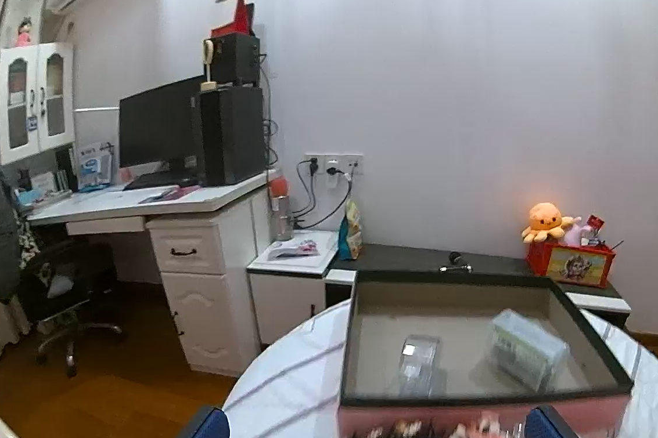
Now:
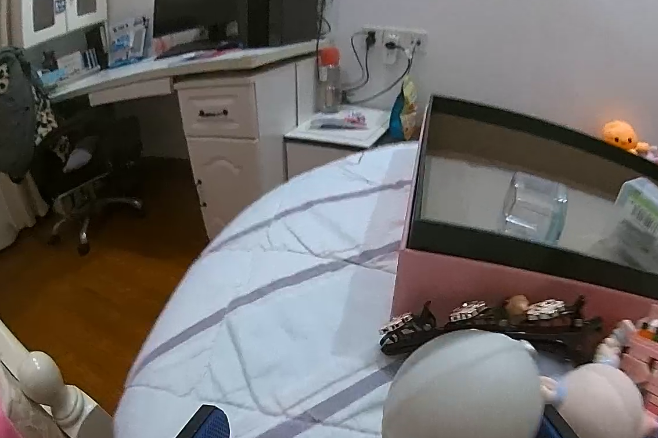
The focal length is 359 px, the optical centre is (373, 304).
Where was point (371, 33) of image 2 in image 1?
[313, 160]
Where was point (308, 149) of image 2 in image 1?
[269, 279]
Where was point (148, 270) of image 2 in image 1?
[136, 394]
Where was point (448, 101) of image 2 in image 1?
[369, 273]
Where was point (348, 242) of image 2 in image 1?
[311, 396]
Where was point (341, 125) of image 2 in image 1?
[296, 253]
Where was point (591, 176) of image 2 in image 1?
[485, 301]
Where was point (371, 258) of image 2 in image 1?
[325, 406]
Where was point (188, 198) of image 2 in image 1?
[165, 325]
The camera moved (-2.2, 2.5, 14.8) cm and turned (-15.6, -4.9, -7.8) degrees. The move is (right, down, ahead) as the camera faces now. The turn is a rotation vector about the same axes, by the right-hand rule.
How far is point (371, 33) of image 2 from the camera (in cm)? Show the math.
Match in image 1: (313, 160)
Lens distortion: too large to triangulate
Estimated depth ≈ 104.6 cm
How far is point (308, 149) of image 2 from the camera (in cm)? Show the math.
Match in image 1: (269, 279)
Lens distortion: too large to triangulate
Estimated depth ≈ 106.9 cm
